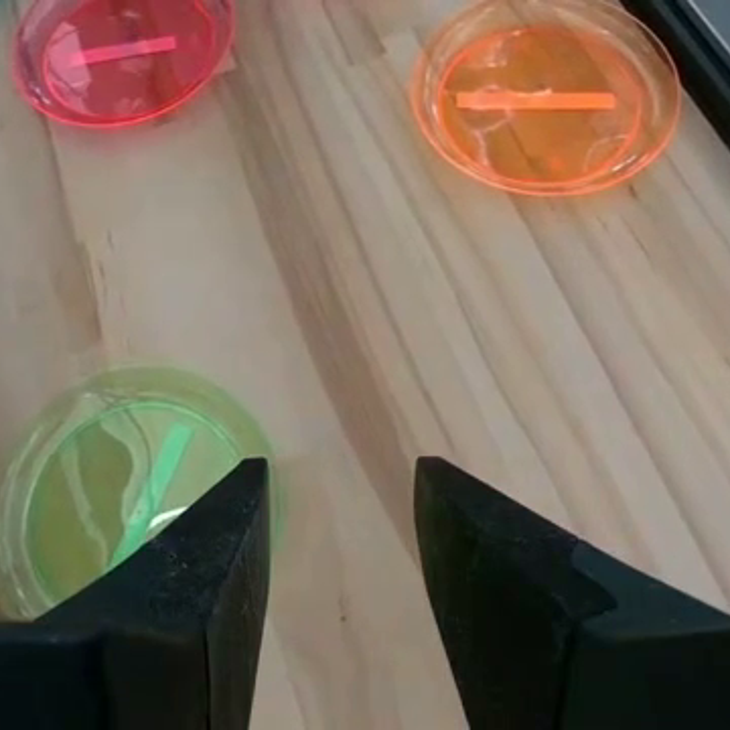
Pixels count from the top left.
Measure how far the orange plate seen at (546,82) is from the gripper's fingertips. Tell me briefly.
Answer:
Estimated at 40.2 cm.
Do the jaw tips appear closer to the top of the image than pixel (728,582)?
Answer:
Yes.
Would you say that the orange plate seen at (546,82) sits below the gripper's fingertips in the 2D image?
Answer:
No.
